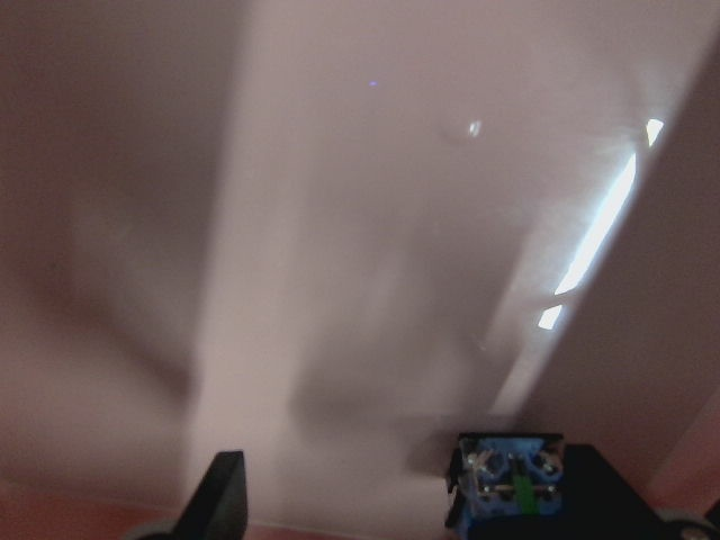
spatial distance the surface at column 584, row 514 to the surface at column 387, row 303:
7.3cm.
distance camera to the surface at column 204, row 480:
12.7cm.
the surface at column 398, row 338 depth value:
15.1cm.
